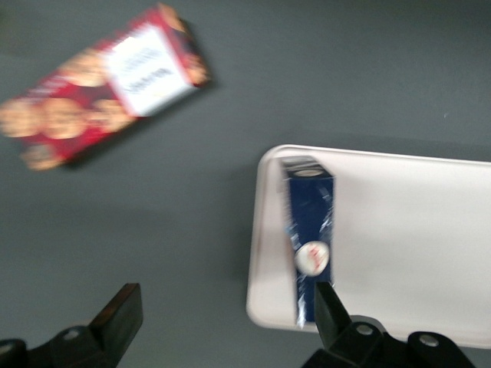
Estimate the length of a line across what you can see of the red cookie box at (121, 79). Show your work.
Actual size ≈ 24.1 cm
Opposite edges: (16, 140), (195, 37)
Size in pixels = √((195 - 16)² + (140 - 37)²) = 207 px
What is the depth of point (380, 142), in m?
0.351
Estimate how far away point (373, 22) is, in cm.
32.6
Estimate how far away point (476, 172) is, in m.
0.347
